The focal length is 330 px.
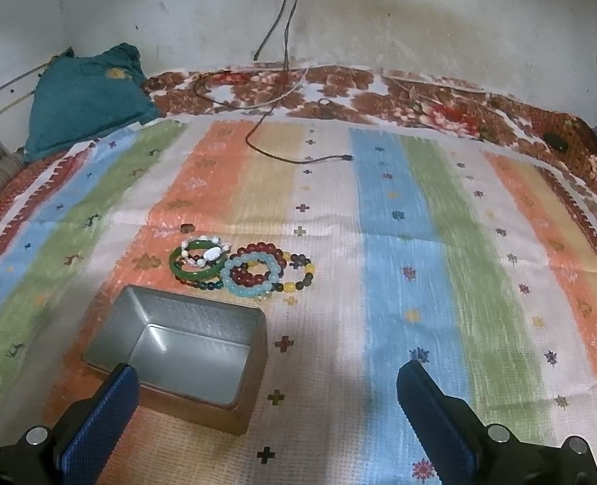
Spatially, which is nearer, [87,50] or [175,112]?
[175,112]

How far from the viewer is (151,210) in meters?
0.468

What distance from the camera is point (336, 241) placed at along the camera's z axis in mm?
426

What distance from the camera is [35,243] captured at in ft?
1.379

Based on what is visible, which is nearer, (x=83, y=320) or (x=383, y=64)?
(x=83, y=320)

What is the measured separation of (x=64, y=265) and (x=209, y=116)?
1.775 feet

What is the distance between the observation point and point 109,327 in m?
0.251

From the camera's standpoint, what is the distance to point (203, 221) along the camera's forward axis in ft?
1.498

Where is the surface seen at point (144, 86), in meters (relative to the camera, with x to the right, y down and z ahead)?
(-0.520, -0.565, 0.949)

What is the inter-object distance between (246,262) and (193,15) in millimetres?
999

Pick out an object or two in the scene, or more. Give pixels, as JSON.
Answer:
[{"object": "small dark ring", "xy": [188, 228]}]

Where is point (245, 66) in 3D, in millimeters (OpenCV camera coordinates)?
(-167, -608, 985)

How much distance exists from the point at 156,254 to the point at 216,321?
0.176 meters

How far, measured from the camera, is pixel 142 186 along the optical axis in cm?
52.7

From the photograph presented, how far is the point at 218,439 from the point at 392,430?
0.153m

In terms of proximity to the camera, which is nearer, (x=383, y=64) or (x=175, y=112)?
(x=175, y=112)

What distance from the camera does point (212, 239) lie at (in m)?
0.425

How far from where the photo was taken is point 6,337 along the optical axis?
0.920 feet
